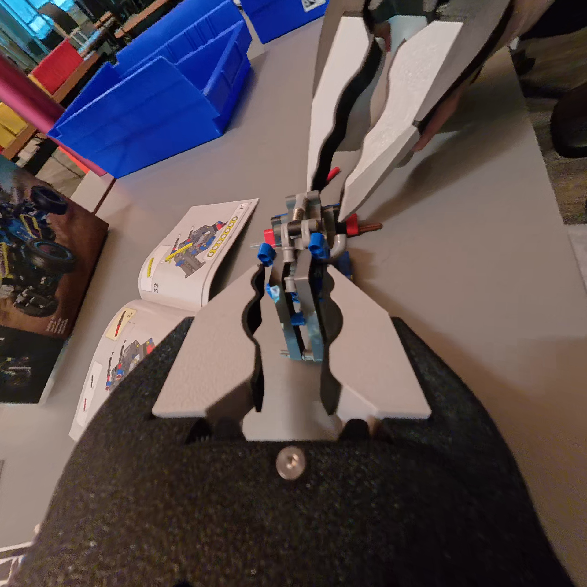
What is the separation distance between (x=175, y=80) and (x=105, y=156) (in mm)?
226

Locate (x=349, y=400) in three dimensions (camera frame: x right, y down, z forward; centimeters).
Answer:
(1.6, 3.0, 6.8)

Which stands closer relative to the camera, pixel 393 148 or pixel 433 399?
pixel 433 399

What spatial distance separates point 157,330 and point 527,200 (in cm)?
27.7

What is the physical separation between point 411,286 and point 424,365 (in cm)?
8.8

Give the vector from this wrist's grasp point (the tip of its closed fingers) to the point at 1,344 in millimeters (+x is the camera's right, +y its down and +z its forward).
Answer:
(-288, 65, 90)

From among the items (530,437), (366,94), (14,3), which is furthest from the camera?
(14,3)

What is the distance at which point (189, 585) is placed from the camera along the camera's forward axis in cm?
3.7

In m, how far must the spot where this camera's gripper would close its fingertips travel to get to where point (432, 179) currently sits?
0.13

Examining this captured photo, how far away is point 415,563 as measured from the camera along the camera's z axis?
0.04 meters

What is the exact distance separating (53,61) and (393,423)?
92.90 inches

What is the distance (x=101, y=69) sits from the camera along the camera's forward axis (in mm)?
457

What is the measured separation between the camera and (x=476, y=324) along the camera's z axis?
0.13 metres

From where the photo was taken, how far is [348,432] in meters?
0.06

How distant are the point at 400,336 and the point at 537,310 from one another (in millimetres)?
91

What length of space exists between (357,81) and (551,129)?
7.43 inches

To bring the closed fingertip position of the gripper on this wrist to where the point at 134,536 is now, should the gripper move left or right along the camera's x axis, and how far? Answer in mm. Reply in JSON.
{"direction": "left", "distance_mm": 26}

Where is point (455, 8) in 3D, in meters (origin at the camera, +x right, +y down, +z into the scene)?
(0.073, -0.127, 0.110)

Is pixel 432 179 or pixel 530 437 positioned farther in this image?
pixel 432 179

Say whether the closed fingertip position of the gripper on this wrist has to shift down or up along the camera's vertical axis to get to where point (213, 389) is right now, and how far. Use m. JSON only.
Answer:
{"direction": "down", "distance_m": 0.041}

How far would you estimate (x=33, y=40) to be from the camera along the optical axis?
4497 mm

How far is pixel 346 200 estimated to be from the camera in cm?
15.8

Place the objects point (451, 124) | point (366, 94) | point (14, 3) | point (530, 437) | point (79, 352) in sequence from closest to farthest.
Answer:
point (530, 437) → point (366, 94) → point (451, 124) → point (79, 352) → point (14, 3)

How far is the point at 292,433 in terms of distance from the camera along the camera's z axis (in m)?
0.15

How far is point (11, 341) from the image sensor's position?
24.9cm

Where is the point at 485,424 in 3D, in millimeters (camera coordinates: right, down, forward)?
(47, 32, 61)
